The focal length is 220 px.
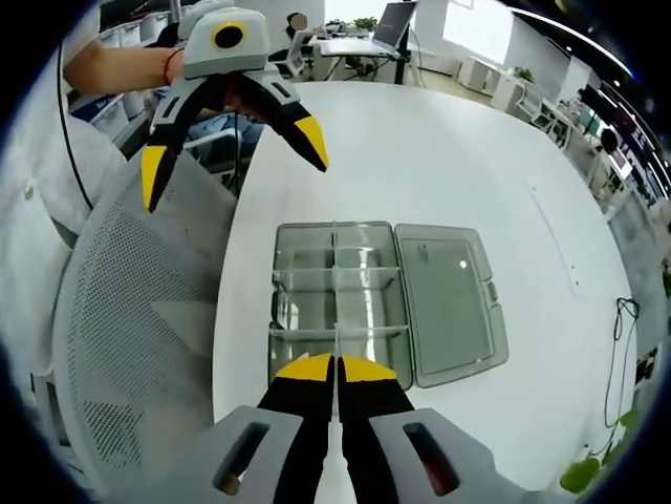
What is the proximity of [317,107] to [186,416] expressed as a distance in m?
0.604

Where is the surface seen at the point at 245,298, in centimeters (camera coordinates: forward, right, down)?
(22.6, -10.0, 4.6)

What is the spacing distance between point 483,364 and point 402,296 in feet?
0.375

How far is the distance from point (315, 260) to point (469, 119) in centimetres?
60.7

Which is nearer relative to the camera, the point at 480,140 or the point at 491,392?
the point at 491,392

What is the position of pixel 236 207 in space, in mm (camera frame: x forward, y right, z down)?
(299, -148, -73)

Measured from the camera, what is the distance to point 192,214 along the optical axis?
23.2 cm

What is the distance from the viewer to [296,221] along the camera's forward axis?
275 millimetres

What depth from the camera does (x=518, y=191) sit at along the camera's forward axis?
32.2cm

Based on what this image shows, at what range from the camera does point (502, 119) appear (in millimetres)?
520

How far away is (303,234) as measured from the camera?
0.737ft

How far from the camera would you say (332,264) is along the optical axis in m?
0.245

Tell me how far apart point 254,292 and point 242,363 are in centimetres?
7.9

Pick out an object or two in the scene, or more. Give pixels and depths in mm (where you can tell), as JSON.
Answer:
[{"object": "mesh chair", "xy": [127, 316]}, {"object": "box", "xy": [305, 316], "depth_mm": 218}]

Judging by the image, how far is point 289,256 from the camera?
0.818 feet

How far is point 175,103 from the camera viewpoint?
0.113m

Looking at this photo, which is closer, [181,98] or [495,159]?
[181,98]

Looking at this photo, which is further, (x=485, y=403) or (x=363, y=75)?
(x=363, y=75)
